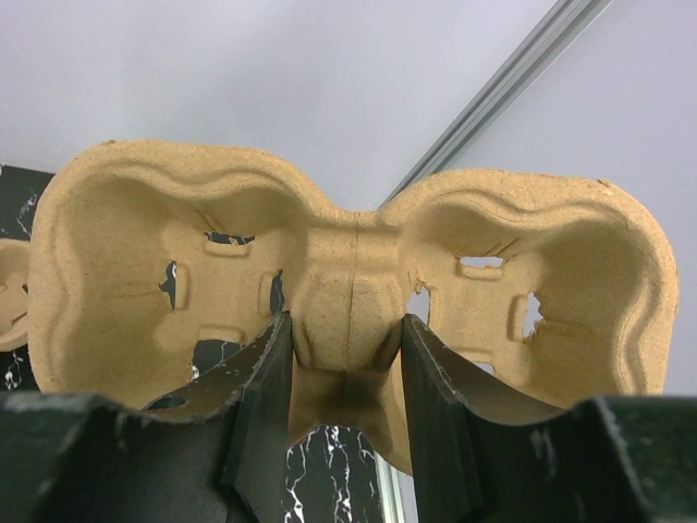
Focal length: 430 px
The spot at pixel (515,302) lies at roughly 17 centimeters from the camera.
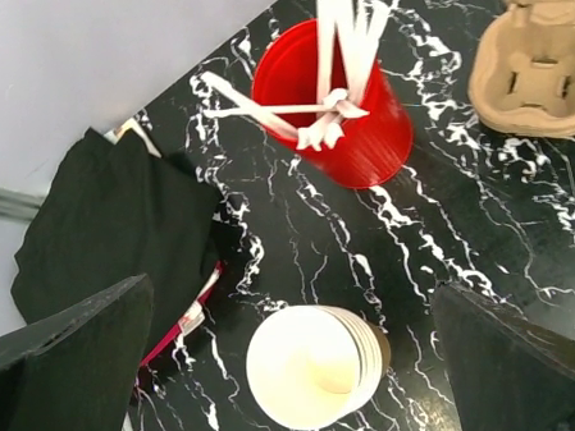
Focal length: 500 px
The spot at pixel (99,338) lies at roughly 11 centimeters from the camera.
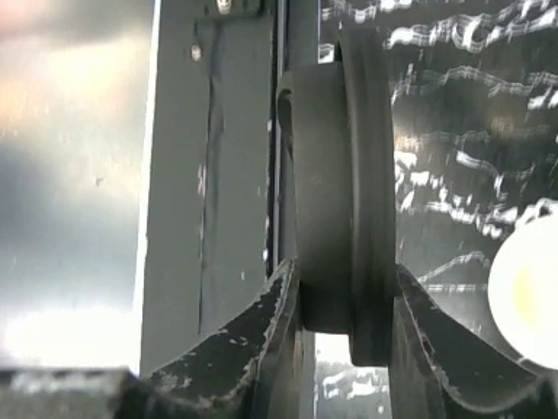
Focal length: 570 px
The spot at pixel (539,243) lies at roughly 32 centimeters from the camera.
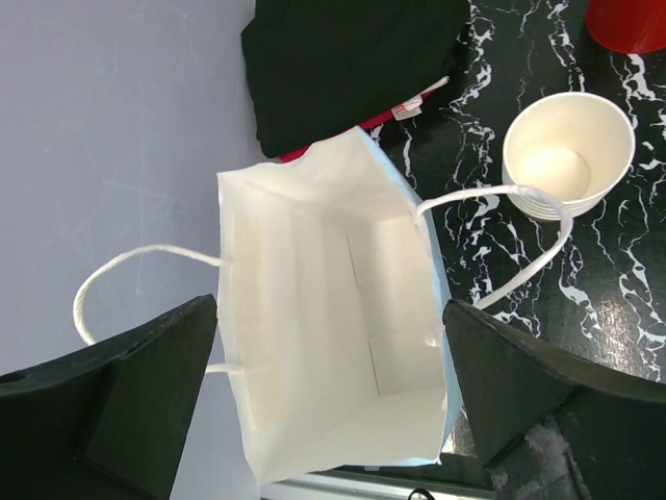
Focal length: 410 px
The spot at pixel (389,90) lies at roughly 47 centimeters from the camera.
